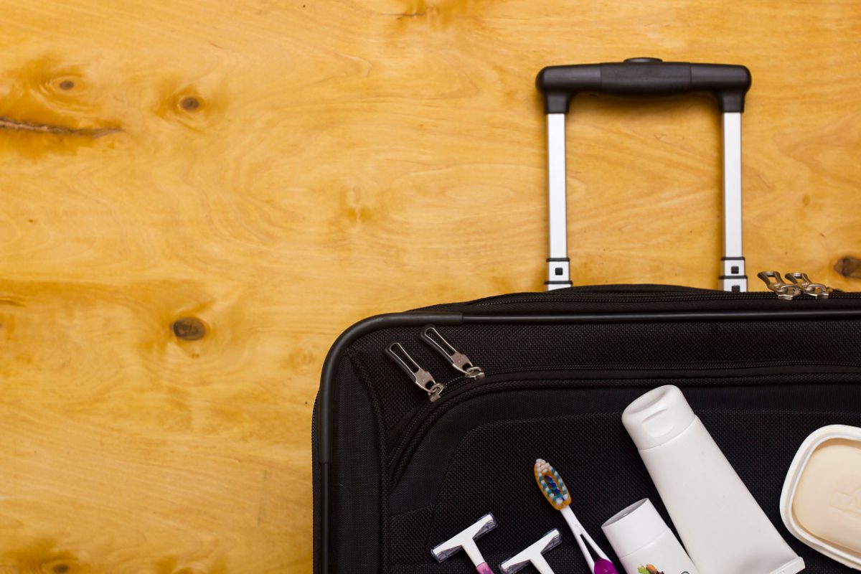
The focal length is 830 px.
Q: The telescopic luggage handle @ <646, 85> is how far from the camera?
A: I'd say 54.4 cm.
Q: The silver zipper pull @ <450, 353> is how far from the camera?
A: I'd say 46.6 cm.
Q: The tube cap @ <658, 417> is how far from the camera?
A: I'd say 44.0 cm.
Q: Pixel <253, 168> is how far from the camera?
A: I'd say 58.1 cm.
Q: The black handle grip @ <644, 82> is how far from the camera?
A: I'd say 54.3 cm.
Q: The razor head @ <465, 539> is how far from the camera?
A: I'd say 45.6 cm.
